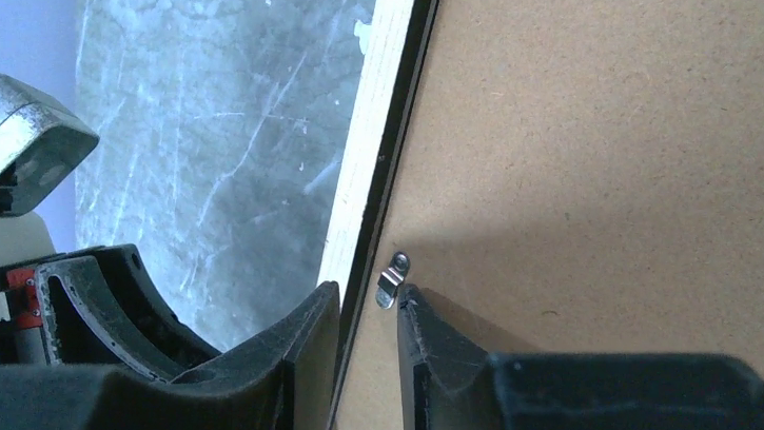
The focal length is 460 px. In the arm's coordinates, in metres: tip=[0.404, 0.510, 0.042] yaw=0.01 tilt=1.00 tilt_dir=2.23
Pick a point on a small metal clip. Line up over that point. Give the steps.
Small metal clip: at (402, 269)
Going straight down, the gripper lands at: (403, 283)
Offset right in the image ≈ -0.001 m
Offset up in the image ≈ 0.005 m
Image right, in the arm's axes = (cos(yaw), sin(yaw)) = (cos(0.01), sin(0.01)) = (1.000, 0.010)
Image up, in the arm's axes = (-sin(yaw), cos(yaw)) = (-0.010, 1.000)
Move = offset right × image right + offset up × image up = -0.001 × (1.000, 0.010) + 0.005 × (-0.010, 1.000) = (-0.001, 0.005) m
Target = tip + move = (0.404, 0.510) + (-0.001, 0.005) = (0.403, 0.515) m
Distance to move = √((-0.001)² + 0.005²) = 0.005 m
Lined up before moving (within 0.02 m)? 0.005 < 0.02, so yes
